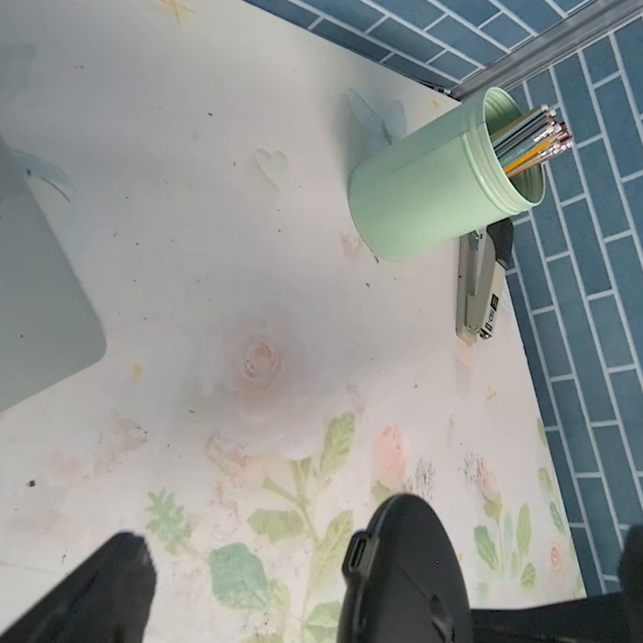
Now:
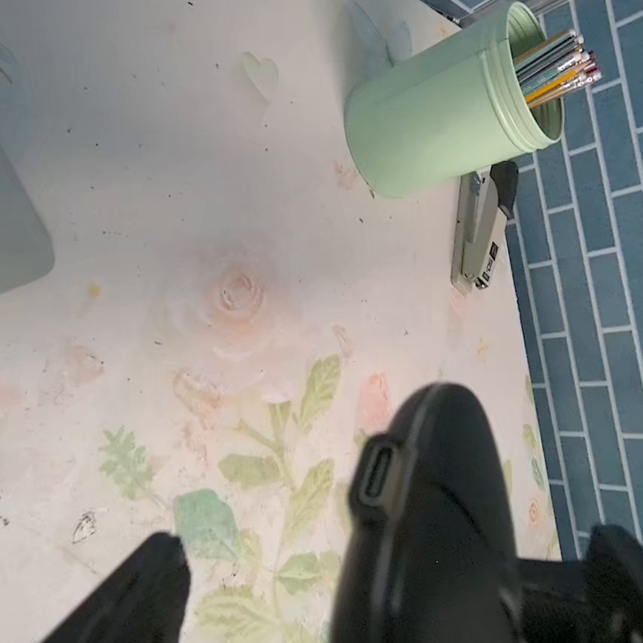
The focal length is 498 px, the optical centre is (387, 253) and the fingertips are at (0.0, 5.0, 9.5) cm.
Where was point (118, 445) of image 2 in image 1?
[161, 505]
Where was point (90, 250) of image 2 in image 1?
[134, 334]
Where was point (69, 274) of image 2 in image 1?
[117, 357]
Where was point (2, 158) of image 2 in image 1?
[64, 264]
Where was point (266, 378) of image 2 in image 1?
[288, 437]
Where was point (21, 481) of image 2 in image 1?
[81, 540]
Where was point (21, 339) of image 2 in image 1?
[80, 416]
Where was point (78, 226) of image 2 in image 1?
[123, 315]
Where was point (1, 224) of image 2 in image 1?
[63, 320]
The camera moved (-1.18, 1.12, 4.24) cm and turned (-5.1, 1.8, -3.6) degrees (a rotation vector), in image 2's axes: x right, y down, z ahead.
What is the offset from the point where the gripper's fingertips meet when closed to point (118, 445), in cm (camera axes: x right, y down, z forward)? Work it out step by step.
Same point in image 1: (161, 505)
Lens distortion: small
Without the rotation = (161, 505) rotated by (5.1, -1.8, 3.6) degrees = (137, 440)
Shift in x = 137 - 118 = 19 px
Pixels from centre = 137 - 387 = -250 px
Depth = (focal length × move right - pixels from centre × move ahead) / shift = (498 × (-1.18) - (-250) × 4.24) / 19 = (-587.64 - (-1060)) / 19 = 472.36 / 19 = 24.9 cm
Right of the camera ≈ -13.4 cm
Down from the camera ≈ 8.9 cm
From the fingertips = (right, down, depth) - fingertips = (-13.4, 8.9, 24.9) - (0.0, 5.0, 9.5) = (-13.4, 3.9, 15.4) cm
Between the fingers? no
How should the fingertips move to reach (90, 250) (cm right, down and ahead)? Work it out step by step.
Same point in image 1: (134, 334)
Lens distortion: small, but non-square pixels can throw off triangulation
Depth by eye ≈ 25.7 cm
Right of the camera = (x - centre x) × depth / focal length = (90 - 387) × 25.7 / 498 = -15.3 cm
Down from the camera = (y - centre y) × depth / focal length = (250 - 253) × 25.7 / 498 = -0.2 cm
From the fingertips = (right, down, depth) - fingertips = (-15.3, -0.2, 25.7) - (0.0, 5.0, 9.5) = (-15.3, -5.2, 16.2) cm
Between the fingers? no
